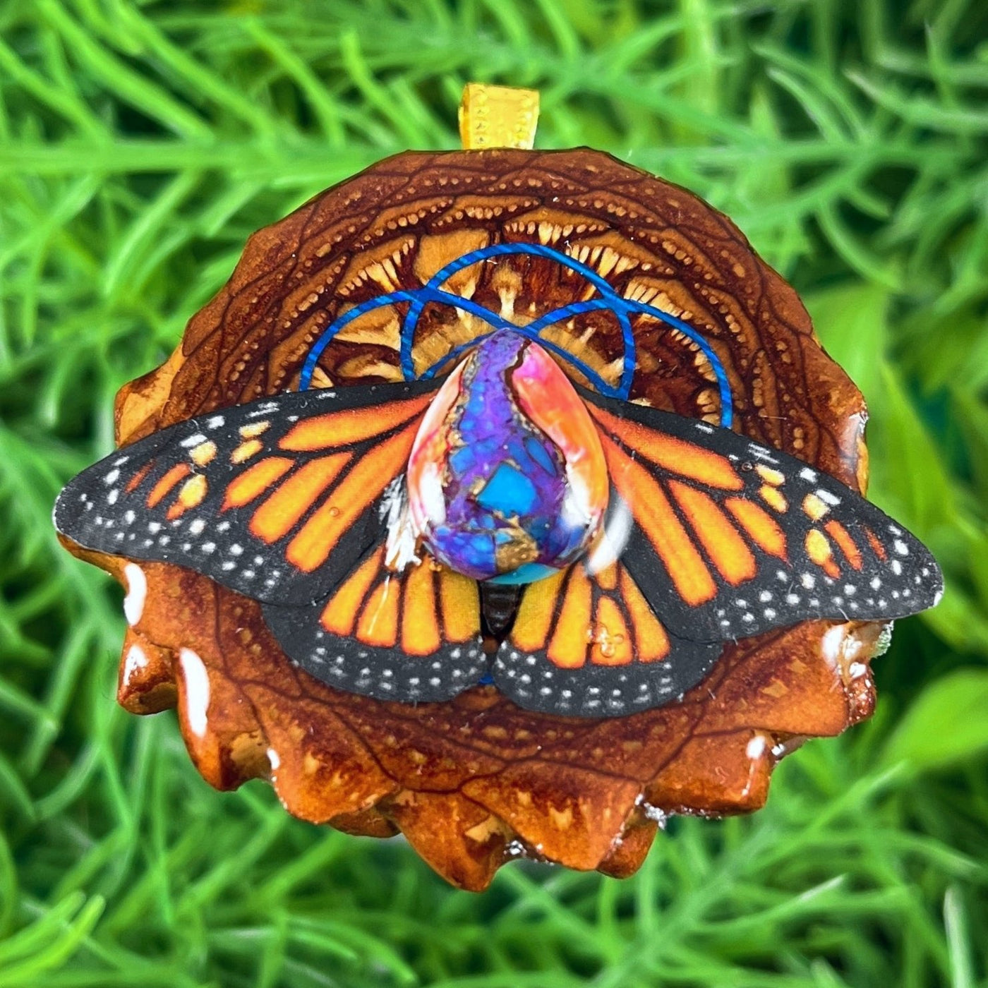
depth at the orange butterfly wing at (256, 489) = 9.5 centimeters
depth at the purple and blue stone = 9.6 centimeters
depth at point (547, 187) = 10.0 centimeters
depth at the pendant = 9.6 centimeters
